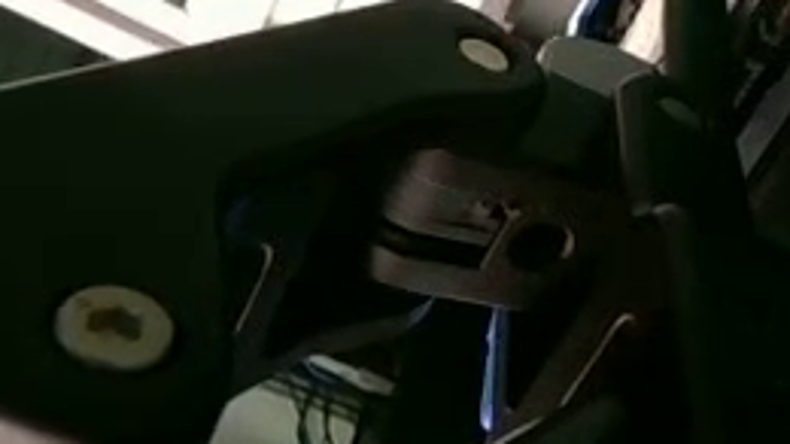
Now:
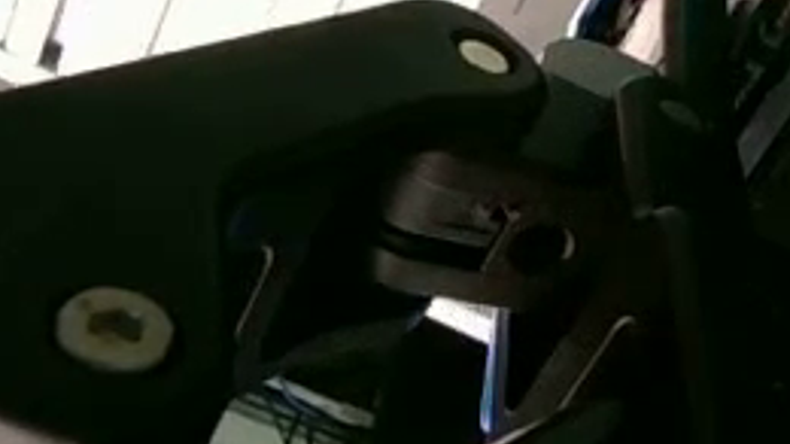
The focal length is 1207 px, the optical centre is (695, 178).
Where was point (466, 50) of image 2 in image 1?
on the gripper
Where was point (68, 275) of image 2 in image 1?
on the gripper
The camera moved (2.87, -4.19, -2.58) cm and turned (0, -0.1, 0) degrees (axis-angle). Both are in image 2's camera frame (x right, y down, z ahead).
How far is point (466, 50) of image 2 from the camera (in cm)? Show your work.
Match in image 1: it moves with the camera, so can't triangulate
Estimated depth ~ 10.9 cm
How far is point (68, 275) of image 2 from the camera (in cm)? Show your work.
Match in image 1: it moves with the camera, so can't triangulate
Estimated depth ~ 7.1 cm
